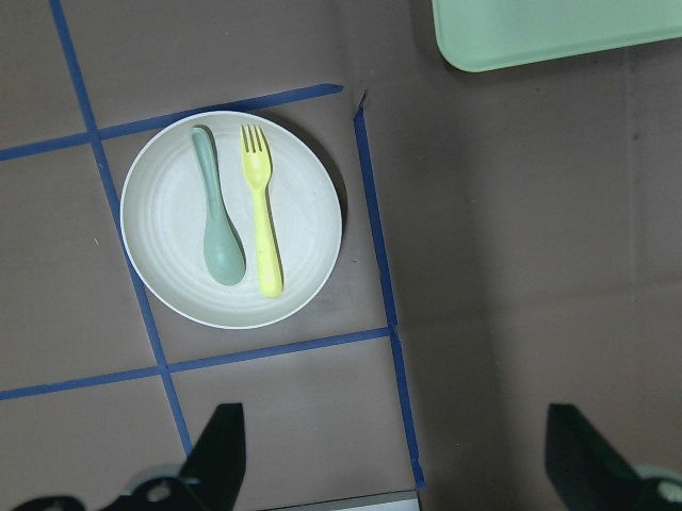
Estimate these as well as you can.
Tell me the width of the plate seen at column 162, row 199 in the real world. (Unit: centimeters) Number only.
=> 20.1
